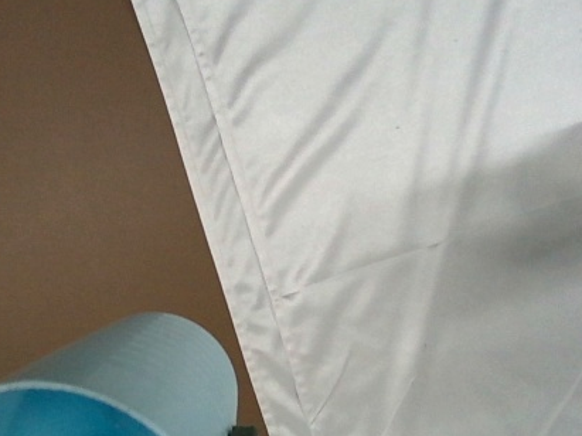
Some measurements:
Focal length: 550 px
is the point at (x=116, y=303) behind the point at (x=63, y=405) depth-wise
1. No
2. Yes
2
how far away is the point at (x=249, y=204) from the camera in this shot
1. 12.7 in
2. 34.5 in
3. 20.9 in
3
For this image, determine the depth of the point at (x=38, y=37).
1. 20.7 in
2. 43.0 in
1
